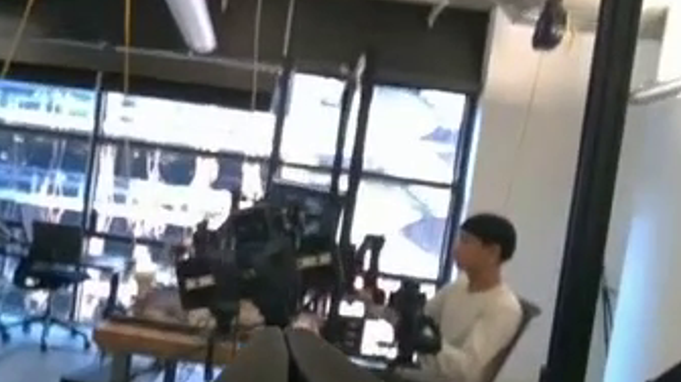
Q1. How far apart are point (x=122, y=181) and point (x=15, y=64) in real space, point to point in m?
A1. 1.23 meters

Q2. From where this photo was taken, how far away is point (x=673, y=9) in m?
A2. 4.48 meters

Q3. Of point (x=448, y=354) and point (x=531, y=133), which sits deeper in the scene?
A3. point (x=531, y=133)

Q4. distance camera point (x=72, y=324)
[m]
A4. 4.50 meters

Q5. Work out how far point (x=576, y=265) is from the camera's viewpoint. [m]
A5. 0.83 meters

